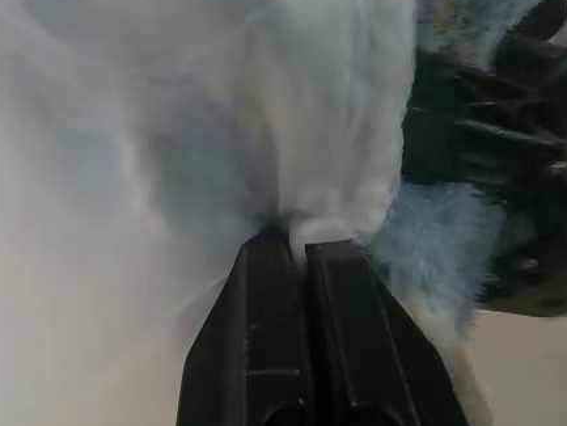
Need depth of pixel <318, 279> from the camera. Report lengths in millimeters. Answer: approximately 75 mm
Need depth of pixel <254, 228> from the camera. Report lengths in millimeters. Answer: approximately 91 mm
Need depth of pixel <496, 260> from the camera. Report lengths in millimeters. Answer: approximately 105 mm
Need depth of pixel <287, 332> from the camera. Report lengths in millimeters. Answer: approximately 65 mm
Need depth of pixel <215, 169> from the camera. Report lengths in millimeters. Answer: approximately 91 mm
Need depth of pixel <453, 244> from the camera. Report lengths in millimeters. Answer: approximately 96 mm
